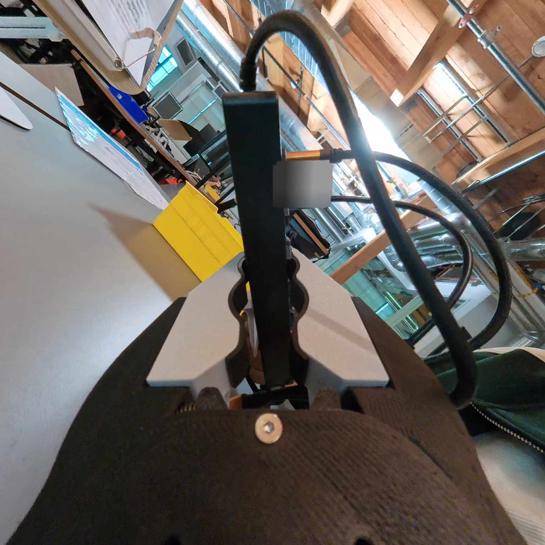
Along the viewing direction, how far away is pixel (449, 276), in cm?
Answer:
It's roughly 366.3 centimetres from the lens.
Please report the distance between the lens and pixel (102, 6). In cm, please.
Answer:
Roughly 23.6 centimetres from the viewpoint.
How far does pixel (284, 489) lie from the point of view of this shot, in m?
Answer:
It's roughly 0.042 metres from the lens.
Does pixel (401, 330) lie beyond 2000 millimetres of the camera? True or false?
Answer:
True.
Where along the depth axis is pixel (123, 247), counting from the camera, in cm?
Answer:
Its depth is about 28.3 centimetres.
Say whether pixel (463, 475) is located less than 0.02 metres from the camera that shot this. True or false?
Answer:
False.
